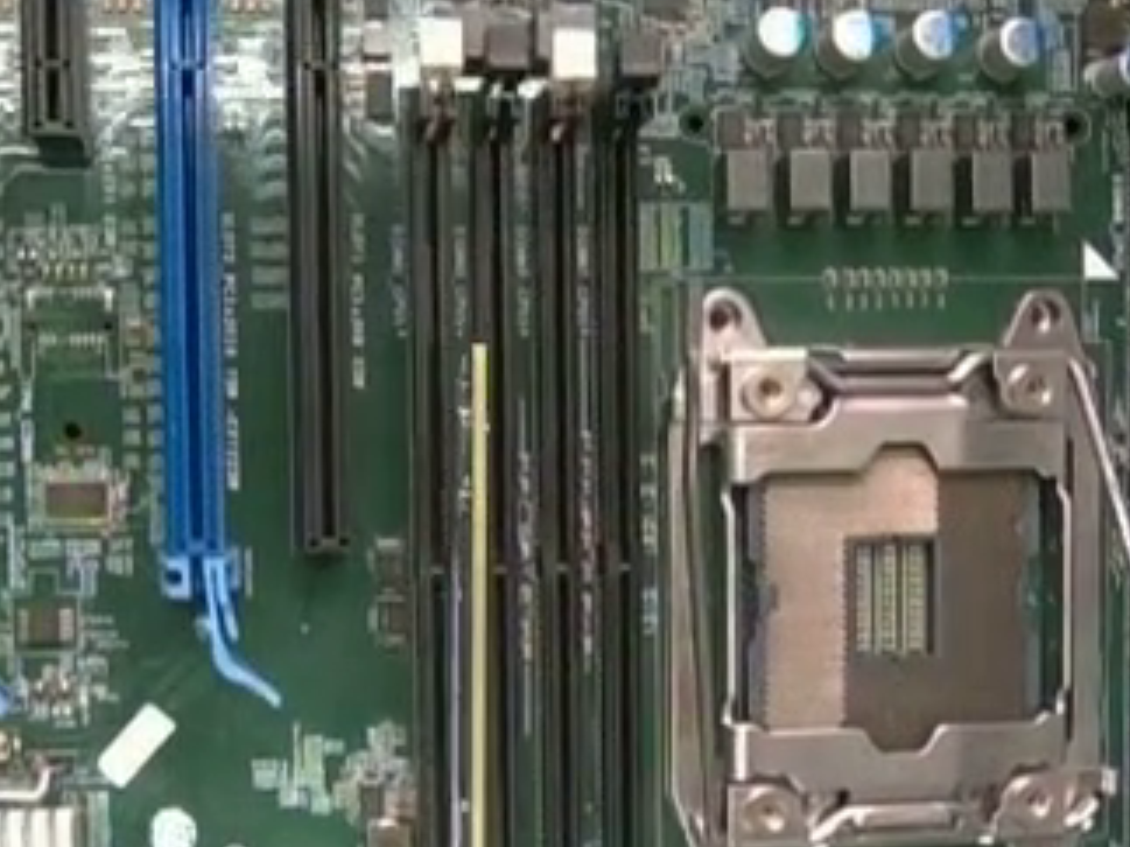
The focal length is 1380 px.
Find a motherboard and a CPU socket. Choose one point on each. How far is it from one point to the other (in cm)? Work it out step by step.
Motherboard: at (561, 348), depth: about 22.5 cm
CPU socket: at (879, 509), depth: about 23.0 cm
Gap in the image plane: about 6.0 cm
Depth gap = 23.0 - 22.5 = 0.5 cm
Distance = sqrt(gap in the image plane^2 + depth gap^2) = sqrt(6.0^2 + 0.5^2) = 6.0 cm
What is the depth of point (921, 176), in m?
0.224
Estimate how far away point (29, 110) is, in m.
0.209
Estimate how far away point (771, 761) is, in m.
0.227
